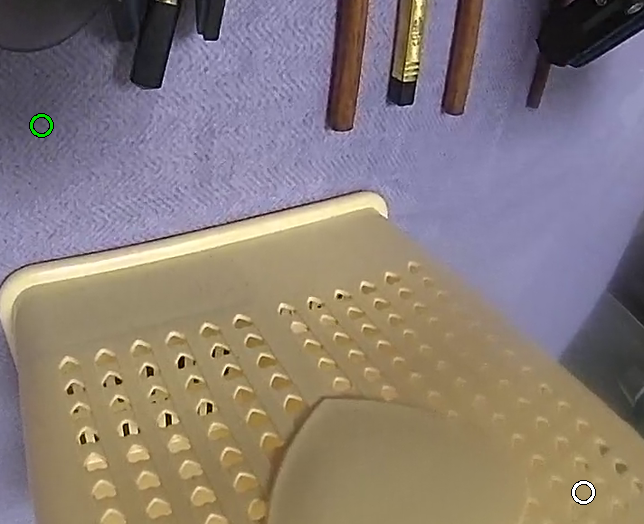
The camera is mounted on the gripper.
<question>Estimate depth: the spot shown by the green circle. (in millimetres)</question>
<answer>118</answer>
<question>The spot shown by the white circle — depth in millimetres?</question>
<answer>107</answer>
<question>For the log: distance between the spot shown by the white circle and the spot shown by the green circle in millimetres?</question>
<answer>153</answer>
